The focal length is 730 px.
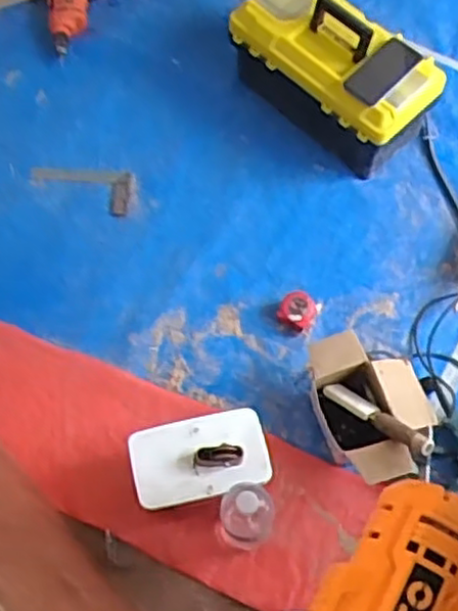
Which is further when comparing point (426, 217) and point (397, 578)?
point (426, 217)

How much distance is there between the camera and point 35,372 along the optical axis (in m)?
1.29

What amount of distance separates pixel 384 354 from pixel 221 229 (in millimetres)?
394

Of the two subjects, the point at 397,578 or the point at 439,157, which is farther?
the point at 439,157

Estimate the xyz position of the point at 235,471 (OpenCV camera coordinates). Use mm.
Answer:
(10, 260, 1132)

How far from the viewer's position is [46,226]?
141.0 cm

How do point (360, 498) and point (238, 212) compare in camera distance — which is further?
point (238, 212)

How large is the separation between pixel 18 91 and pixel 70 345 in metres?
0.55

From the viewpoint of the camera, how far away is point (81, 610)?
2.829 ft

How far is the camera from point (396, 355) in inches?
52.27

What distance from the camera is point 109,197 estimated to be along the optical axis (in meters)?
1.45

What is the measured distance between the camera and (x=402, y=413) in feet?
3.95

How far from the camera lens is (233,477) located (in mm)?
1134

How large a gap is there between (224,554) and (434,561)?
95.8 cm

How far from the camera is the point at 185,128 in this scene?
1.49m

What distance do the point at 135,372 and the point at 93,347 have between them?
88 mm

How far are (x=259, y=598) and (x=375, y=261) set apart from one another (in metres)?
0.66

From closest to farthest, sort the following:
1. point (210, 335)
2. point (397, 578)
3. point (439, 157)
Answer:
point (397, 578) < point (210, 335) < point (439, 157)

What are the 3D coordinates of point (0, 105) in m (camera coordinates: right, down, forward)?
(-0.451, -0.392, 1.499)

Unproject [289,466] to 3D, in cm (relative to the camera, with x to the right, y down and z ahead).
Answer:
(10.4, 27.5, 123.3)

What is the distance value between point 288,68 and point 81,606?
1004 millimetres

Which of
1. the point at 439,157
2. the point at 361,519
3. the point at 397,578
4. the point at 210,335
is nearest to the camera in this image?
the point at 397,578

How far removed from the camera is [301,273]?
139.7 cm
